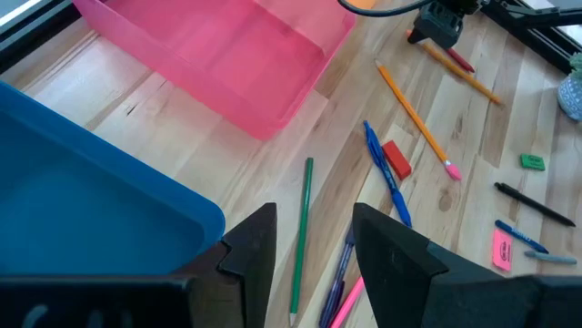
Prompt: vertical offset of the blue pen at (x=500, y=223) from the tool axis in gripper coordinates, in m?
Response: down 0.151 metres

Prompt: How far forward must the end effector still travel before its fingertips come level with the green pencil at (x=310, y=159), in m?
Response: 0.224 metres

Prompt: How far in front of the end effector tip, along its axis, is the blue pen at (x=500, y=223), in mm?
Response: 248 millimetres

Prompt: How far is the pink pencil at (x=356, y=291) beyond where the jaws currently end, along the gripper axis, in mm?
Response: 146 millimetres

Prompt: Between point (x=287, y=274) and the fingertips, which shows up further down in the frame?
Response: point (x=287, y=274)

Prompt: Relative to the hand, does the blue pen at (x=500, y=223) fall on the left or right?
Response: right

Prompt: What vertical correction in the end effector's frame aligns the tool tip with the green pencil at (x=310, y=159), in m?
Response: down 0.053 metres

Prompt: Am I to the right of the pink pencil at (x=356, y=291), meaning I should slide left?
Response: no

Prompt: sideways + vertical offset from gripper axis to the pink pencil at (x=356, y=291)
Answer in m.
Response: right 0.056 metres; down 0.170 metres

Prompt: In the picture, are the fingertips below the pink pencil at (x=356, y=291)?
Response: no

